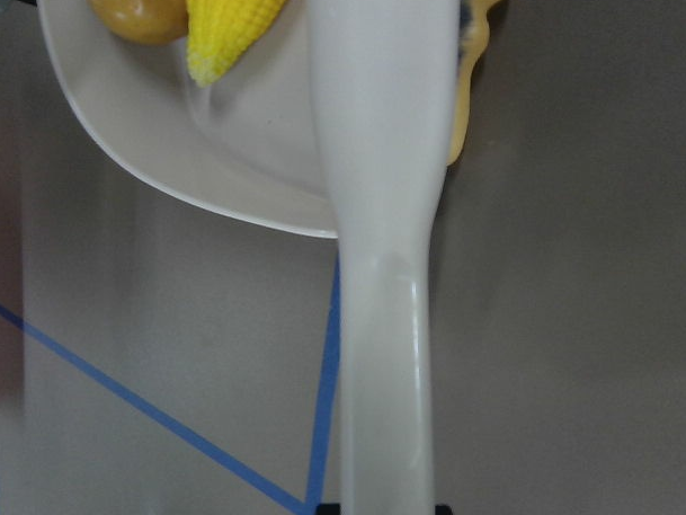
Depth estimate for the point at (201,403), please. 12.5 inches
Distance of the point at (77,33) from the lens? 9.2 inches
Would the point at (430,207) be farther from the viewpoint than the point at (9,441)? no
